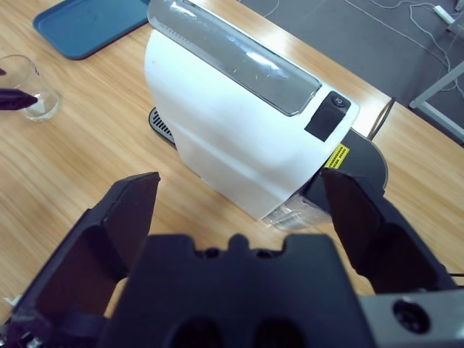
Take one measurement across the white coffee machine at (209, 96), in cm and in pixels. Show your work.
Physical size ≈ 18.7 cm
Endpoints: (146, 53), (317, 169)
Size in the image = √((317 - 146)² + (169 - 53)²) = 207 px
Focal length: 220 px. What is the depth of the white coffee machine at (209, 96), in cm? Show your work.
Depth = focal length · physical size / size in the image = 220 · 18.7 / 207 = 19.9 cm
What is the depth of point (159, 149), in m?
0.389
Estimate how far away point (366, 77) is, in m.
1.557
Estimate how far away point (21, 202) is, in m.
0.331
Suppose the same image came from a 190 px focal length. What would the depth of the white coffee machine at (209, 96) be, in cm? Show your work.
Depth = focal length · physical size / size in the image = 190 · 18.7 / 207 = 17.2 cm
